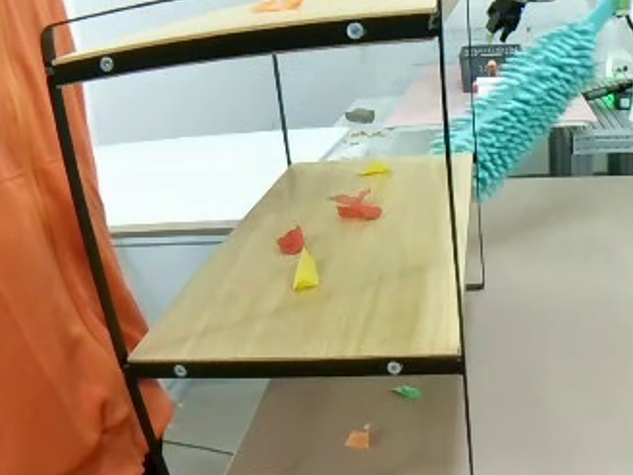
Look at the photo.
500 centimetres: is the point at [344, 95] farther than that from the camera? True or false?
false

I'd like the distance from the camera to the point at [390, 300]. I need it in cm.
Maybe 43 centimetres.

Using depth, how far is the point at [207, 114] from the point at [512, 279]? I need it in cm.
Roughly 205 centimetres.

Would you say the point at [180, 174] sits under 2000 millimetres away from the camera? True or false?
true

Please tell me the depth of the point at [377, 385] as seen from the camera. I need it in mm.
Close to 629 millimetres.

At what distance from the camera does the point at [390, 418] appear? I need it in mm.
Roughly 582 millimetres from the viewpoint.

